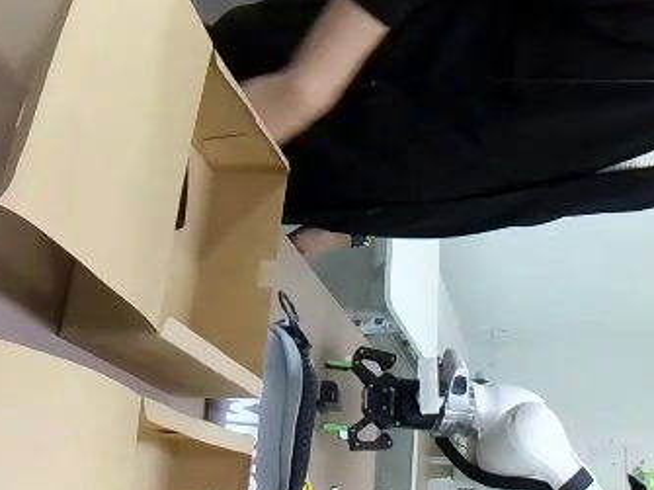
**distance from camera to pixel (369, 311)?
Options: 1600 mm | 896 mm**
1600 mm

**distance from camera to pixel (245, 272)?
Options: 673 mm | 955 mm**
673 mm

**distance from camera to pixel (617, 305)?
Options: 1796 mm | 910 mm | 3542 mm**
3542 mm

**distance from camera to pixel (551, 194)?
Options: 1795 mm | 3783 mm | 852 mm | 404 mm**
852 mm

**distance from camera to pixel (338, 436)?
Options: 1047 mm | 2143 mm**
1047 mm

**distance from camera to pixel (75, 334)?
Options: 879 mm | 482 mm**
482 mm

